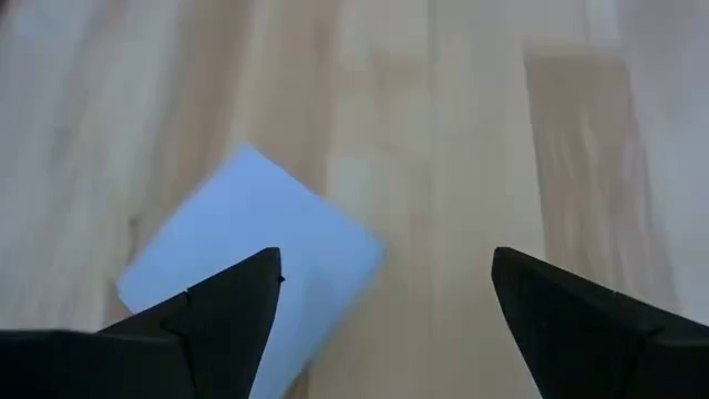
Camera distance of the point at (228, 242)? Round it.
Approximately 6 in.

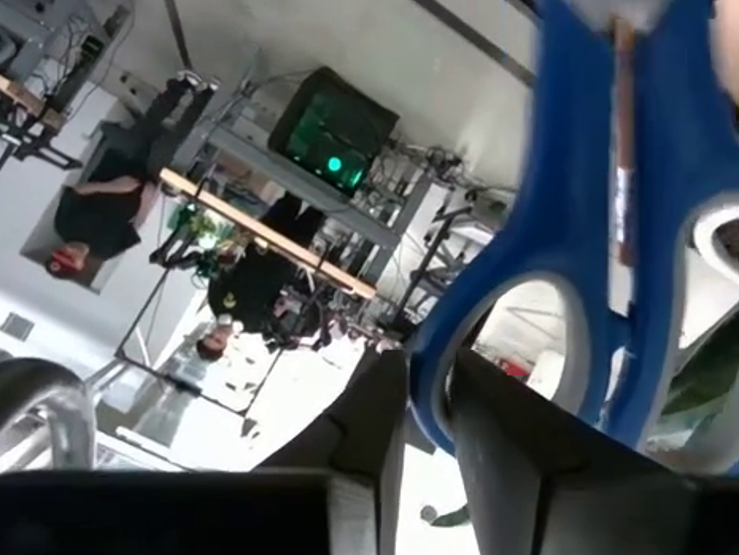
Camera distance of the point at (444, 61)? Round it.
Approximately 75 in.

